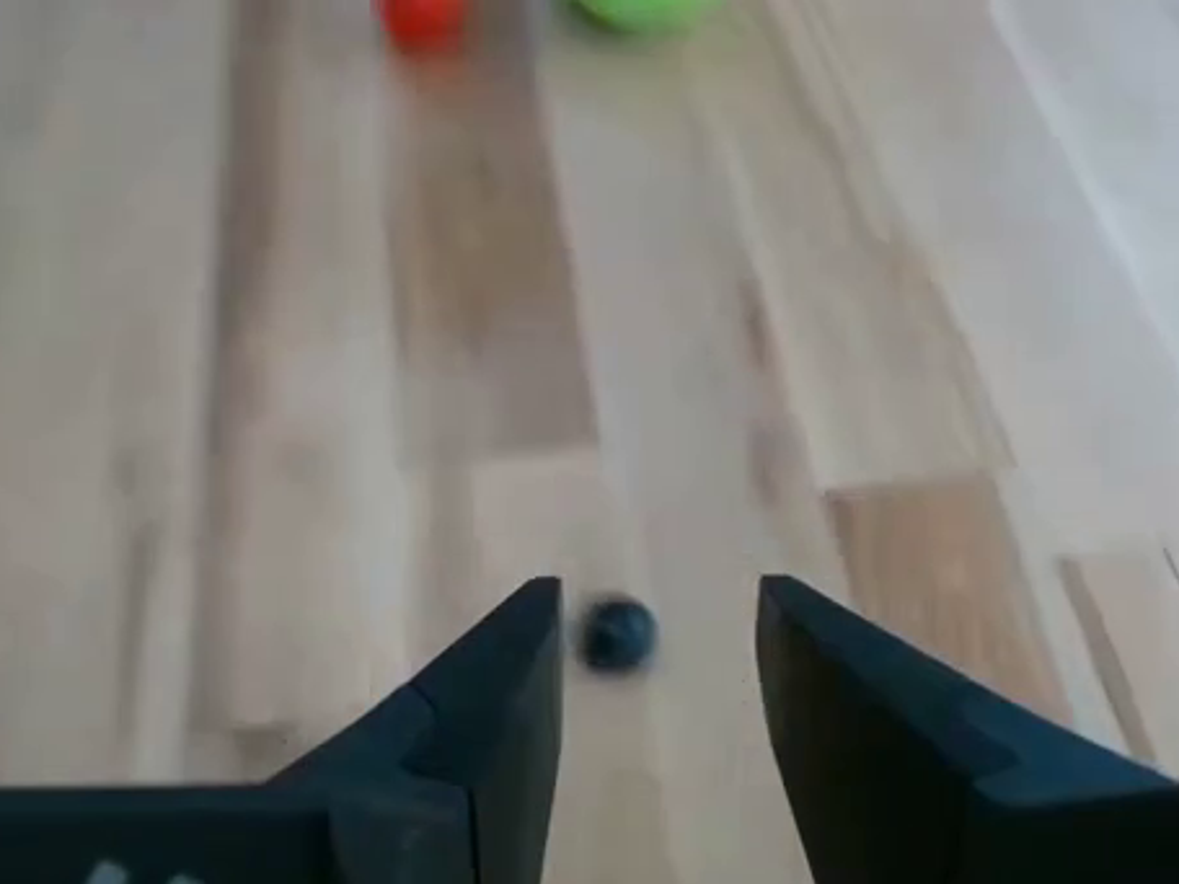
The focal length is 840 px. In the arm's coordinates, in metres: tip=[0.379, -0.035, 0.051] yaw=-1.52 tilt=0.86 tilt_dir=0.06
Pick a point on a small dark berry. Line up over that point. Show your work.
Small dark berry: pixel (616, 634)
Going straight down, the gripper lands at: (653, 716)
Gap right in the picture ~ -0.006 m
Gap up in the picture ~ 0.012 m
Picture right, in the arm's axes = (cos(yaw), sin(yaw)) = (cos(-1.52), sin(-1.52)) = (0.051, -0.999)
Picture up, in the arm's axes = (-sin(yaw), cos(yaw)) = (0.999, 0.051)
Move = gap right * picture right + gap up * picture up = -0.006 * (0.051, -0.999) + 0.012 * (0.999, 0.051) = (0.012, 0.007) m
Target = tip + move = (0.379, -0.035) + (0.012, 0.007) = (0.391, -0.028) m
Distance to move = sqrt(0.012**2 + 0.007**2) = 0.014 m
Lined up before the move (within 0.02 m)? 0.014 < 0.02, so yes
